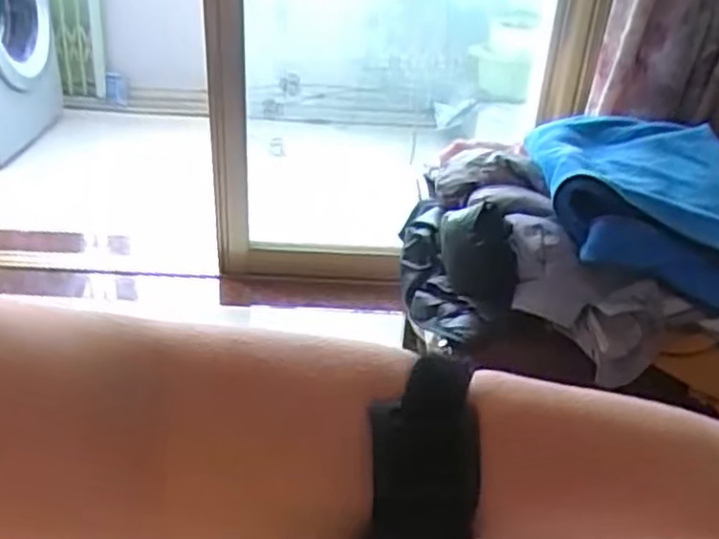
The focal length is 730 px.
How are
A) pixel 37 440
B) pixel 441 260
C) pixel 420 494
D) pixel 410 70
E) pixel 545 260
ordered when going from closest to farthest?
pixel 37 440
pixel 420 494
pixel 545 260
pixel 441 260
pixel 410 70

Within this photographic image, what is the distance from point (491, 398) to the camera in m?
0.258

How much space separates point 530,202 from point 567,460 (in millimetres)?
819

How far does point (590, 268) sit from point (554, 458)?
0.770 meters

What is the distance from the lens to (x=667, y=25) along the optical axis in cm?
122.9

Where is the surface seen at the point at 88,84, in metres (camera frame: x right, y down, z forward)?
(-0.876, -0.598, 2.345)

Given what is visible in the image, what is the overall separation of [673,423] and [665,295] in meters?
0.822

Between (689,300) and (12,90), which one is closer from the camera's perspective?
(689,300)

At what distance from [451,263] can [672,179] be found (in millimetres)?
336

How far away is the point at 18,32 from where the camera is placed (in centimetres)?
196.6

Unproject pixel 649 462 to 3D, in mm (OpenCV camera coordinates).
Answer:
(98, 65, 251)

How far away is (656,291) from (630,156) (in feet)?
0.687

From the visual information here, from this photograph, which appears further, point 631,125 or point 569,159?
point 631,125

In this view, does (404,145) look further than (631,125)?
Yes

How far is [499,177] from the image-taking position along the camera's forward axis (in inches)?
43.55

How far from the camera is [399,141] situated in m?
2.282

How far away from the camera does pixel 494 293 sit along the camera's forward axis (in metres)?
1.042

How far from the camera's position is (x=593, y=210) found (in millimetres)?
960

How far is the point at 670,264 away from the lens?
3.333ft

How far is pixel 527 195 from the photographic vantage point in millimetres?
1059

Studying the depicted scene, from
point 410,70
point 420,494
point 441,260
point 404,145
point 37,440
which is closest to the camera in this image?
point 37,440

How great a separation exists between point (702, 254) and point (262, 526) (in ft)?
2.980

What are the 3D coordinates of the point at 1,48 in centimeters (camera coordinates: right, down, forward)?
(-95.3, -58.9, 192.4)
